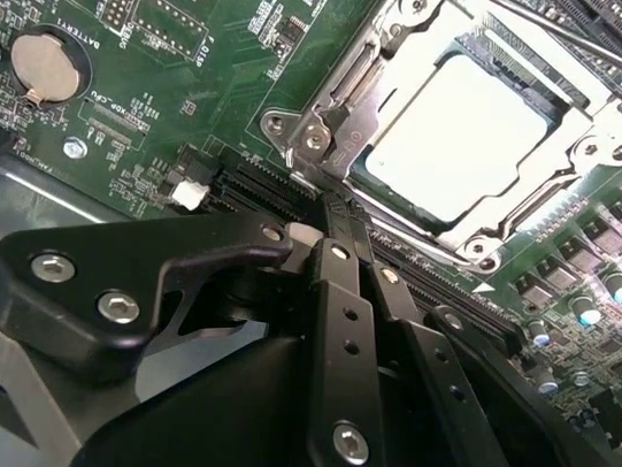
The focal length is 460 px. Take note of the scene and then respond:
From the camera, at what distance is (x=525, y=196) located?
149 mm

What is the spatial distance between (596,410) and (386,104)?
0.589 ft

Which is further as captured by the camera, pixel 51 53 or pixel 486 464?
pixel 51 53

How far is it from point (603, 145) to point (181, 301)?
131 millimetres

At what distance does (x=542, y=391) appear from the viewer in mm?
200

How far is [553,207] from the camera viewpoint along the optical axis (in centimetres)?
15.7

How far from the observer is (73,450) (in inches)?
2.35

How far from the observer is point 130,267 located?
78 millimetres

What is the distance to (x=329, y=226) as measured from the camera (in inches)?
5.30

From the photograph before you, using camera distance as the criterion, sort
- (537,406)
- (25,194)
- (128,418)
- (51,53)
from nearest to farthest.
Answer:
1. (128,418)
2. (537,406)
3. (51,53)
4. (25,194)

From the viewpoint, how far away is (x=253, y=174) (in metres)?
0.151

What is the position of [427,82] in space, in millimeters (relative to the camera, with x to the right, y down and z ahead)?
(32, -42, 129)

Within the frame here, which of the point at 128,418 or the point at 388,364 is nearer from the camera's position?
the point at 128,418

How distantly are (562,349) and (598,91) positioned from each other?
0.372 feet

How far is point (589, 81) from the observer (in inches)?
5.19

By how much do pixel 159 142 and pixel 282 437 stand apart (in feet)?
0.375

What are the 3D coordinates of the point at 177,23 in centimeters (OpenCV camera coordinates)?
(-3.8, -6.0, 13.1)

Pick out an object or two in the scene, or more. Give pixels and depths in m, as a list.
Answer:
- cpu (469, 134): 0.136 m
